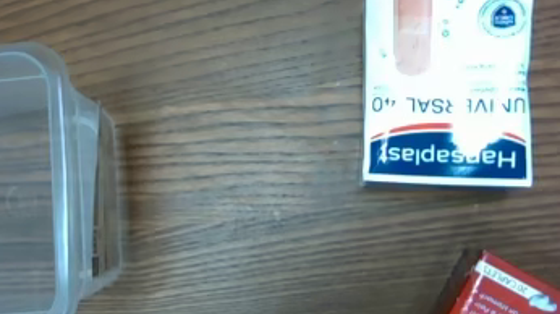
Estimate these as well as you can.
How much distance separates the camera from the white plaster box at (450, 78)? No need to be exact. Approximately 276 millimetres.
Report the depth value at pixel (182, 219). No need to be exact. Approximately 312 millimetres.
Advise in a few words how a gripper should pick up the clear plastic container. Grip its rim gently, without squeezing hard.
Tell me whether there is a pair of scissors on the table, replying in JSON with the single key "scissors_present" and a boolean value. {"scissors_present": false}
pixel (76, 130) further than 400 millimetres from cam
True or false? False.
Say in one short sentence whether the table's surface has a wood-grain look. Yes, the table's surface has a brown wood-grain look.
